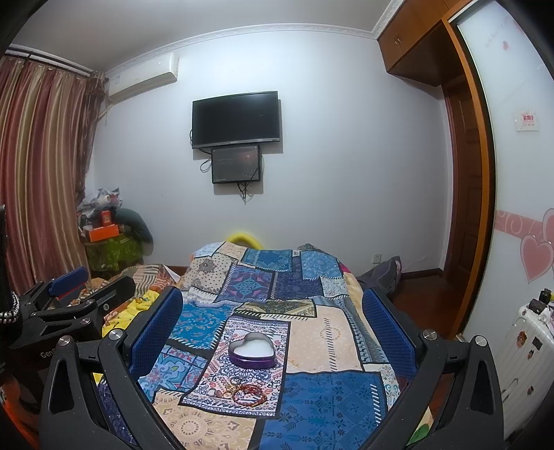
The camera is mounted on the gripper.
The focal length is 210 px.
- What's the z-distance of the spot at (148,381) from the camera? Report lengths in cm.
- 30.7 centimetres
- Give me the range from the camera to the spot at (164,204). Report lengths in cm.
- 181.3 centimetres
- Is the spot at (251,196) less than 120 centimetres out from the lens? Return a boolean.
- false
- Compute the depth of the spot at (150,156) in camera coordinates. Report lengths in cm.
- 173.2 centimetres
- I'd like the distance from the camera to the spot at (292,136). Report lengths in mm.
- 1631 millimetres
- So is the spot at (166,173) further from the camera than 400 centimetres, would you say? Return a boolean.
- false
